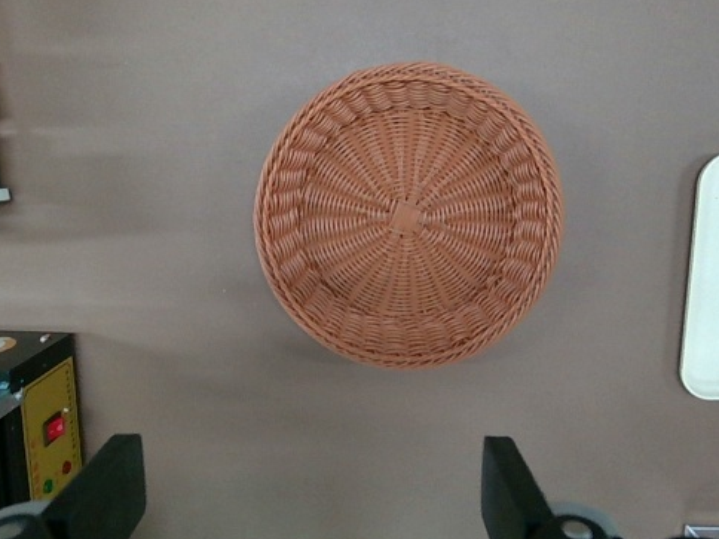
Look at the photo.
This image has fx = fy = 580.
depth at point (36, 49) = 22.8 inches
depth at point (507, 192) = 22.7 inches
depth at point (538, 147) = 20.6 inches
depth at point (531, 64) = 22.3 inches
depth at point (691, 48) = 22.0 inches
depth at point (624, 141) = 22.8 inches
